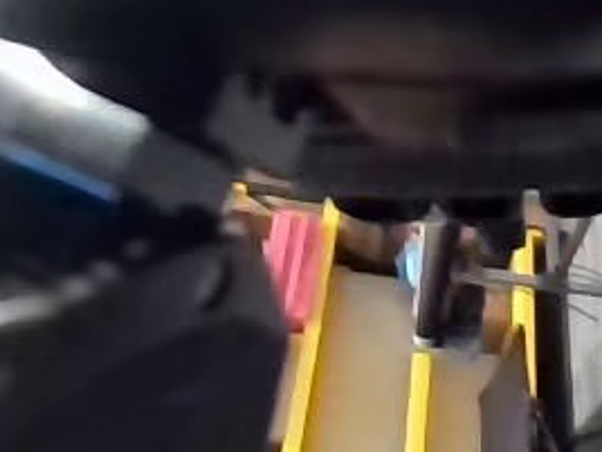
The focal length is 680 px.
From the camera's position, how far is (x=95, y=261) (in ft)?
0.21

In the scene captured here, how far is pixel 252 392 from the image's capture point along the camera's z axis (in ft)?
0.22

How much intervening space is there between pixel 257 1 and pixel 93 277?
0.03 m

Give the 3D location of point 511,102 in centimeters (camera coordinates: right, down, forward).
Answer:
(1.8, -1.1, 5.7)

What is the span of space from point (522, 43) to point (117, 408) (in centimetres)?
4.4

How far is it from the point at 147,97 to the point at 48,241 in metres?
0.01

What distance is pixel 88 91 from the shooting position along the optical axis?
6.5 centimetres

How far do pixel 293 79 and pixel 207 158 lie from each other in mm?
14

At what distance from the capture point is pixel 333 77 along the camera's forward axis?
58mm

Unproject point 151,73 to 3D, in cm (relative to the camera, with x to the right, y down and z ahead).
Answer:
(-1.1, -1.2, 6.1)

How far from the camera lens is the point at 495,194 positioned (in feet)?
0.26

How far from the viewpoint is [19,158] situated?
65mm

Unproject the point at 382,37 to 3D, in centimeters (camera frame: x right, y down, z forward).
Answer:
(0.6, -1.4, 5.3)

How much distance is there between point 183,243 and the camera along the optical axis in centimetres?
6.8

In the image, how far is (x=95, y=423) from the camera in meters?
0.06

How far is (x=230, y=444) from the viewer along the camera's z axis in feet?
0.22

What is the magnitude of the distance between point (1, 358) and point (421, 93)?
1.46 inches
